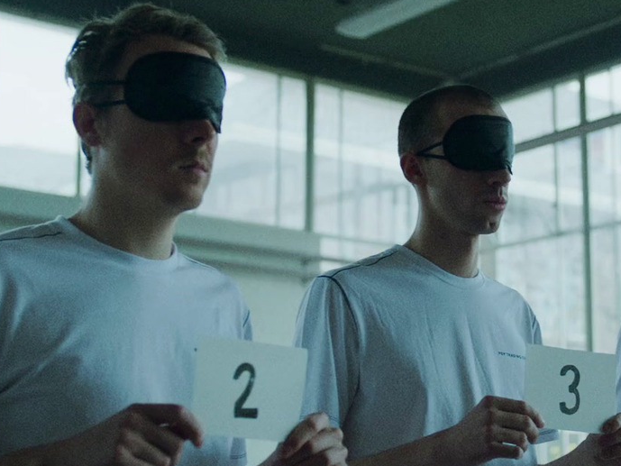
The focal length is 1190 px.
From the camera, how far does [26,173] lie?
9179 millimetres

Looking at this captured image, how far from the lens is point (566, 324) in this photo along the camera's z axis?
10068 millimetres

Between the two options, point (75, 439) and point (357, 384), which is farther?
point (357, 384)

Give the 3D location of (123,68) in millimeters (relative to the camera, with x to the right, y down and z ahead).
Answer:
(-287, -253, 1889)

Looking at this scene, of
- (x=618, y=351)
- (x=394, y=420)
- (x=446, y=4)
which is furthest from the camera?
(x=446, y=4)

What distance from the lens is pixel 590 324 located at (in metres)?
9.83

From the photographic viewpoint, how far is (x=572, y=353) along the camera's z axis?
2.23 meters

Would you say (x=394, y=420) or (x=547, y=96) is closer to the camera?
(x=394, y=420)

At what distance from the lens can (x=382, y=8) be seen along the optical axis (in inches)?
319

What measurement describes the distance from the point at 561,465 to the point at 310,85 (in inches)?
338

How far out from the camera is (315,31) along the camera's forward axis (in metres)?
10.2

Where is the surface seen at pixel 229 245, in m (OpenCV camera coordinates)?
(-0.65, 0.10, 9.68)

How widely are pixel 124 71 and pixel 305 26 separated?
832 centimetres

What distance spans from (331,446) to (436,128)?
0.93 metres

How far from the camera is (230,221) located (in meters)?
9.67

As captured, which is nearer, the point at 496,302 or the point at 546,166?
the point at 496,302

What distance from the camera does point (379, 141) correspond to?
11.2 metres

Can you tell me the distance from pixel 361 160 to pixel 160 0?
252cm

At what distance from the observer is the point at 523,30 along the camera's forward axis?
9.92m

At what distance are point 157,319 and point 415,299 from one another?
683 millimetres

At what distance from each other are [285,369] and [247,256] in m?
8.08

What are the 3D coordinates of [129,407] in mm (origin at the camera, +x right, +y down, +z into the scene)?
(-224, 218, 1501)

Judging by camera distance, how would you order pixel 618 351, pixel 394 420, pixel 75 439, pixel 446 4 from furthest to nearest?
1. pixel 446 4
2. pixel 618 351
3. pixel 394 420
4. pixel 75 439
